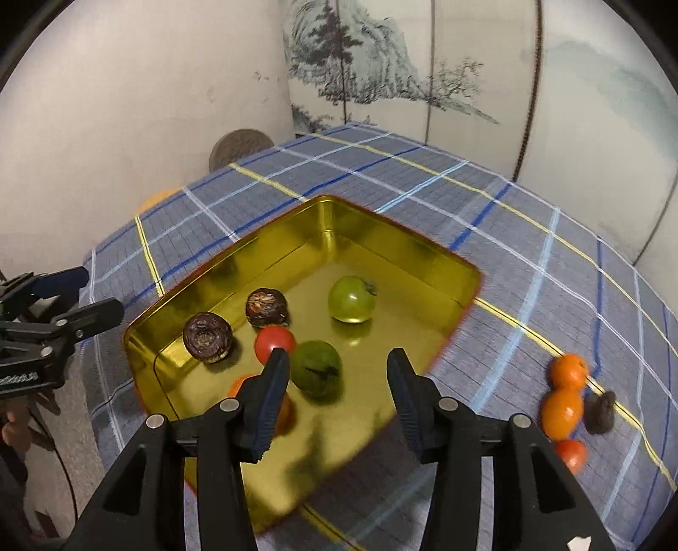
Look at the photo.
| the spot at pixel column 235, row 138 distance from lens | 1309 mm. |
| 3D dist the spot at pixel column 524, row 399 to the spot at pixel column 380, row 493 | 130 mm. |
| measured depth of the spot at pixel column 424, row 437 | 65 mm. |
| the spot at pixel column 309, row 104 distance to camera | 1294 mm. |
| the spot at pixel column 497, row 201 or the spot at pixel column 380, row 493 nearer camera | The spot at pixel column 380, row 493. |
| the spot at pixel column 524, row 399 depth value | 150 mm. |
